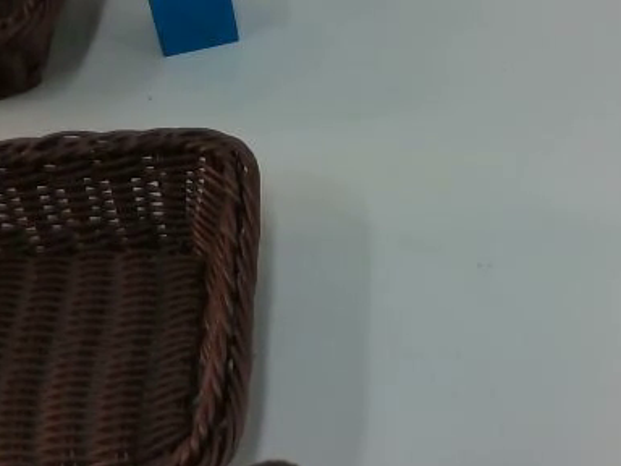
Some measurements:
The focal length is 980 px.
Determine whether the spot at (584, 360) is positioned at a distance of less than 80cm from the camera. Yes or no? Yes.
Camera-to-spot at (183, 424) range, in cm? Around 43cm.
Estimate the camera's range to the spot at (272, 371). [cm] Around 46cm.
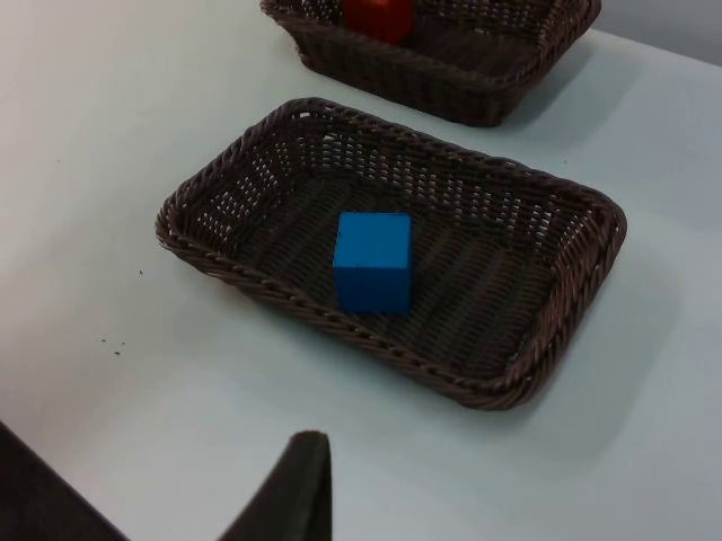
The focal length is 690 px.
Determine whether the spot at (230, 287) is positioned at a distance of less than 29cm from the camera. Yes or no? No.
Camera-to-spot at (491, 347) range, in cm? Around 46cm.
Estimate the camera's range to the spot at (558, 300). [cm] Around 44cm.
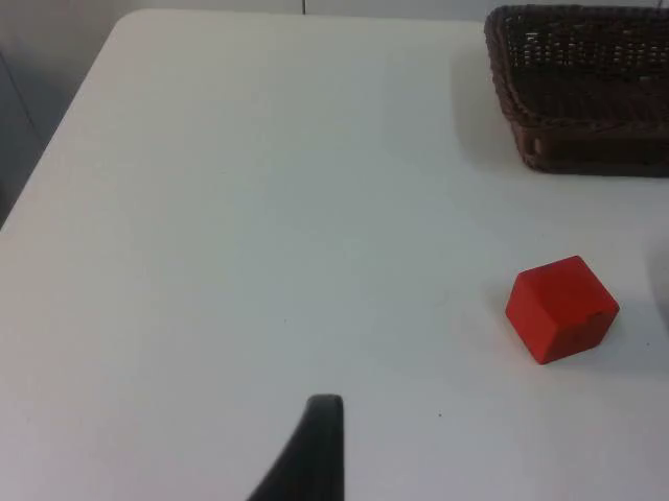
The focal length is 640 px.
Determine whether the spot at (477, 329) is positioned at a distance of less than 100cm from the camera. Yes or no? Yes.
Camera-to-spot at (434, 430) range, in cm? Around 42cm.
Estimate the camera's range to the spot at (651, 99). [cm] Around 63cm.
